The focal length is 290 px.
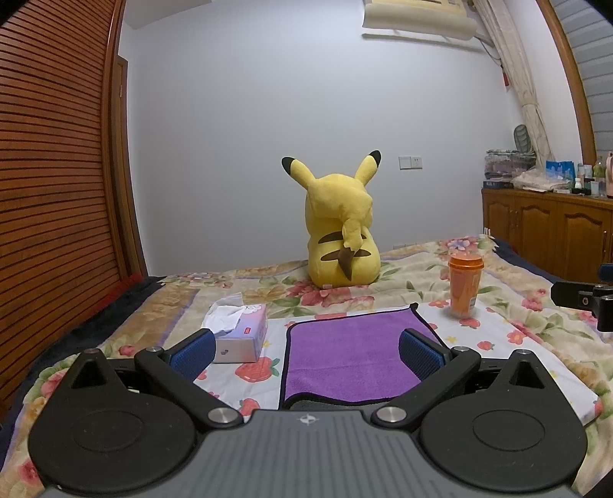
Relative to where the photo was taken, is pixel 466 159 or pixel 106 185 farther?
pixel 466 159

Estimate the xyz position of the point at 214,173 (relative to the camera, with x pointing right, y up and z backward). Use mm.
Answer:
(-638, 615, -1757)

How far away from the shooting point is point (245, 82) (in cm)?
160.2

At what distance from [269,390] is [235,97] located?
1.847 meters

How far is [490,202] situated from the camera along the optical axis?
5.733 feet

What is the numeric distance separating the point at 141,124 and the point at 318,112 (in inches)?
50.55

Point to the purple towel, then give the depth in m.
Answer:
(353, 353), 0.497 m

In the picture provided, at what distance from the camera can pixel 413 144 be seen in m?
1.748

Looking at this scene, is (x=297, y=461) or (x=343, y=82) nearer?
(x=297, y=461)

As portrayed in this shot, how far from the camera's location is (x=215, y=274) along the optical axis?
44.22 inches

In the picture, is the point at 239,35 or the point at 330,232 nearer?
the point at 330,232

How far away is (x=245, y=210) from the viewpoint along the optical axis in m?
1.832

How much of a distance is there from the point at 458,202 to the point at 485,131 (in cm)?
63.5

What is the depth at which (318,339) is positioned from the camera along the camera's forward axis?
55.5cm

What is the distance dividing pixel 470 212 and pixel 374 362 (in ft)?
6.137

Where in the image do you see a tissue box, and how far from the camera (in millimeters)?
(240, 337), 488 millimeters

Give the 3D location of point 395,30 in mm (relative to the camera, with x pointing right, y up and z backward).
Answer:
(634, 1746, -1509)

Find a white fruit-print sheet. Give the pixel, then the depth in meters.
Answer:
(510,337), 0.447 meters

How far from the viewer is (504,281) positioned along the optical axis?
754 millimetres

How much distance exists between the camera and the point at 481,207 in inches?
73.31
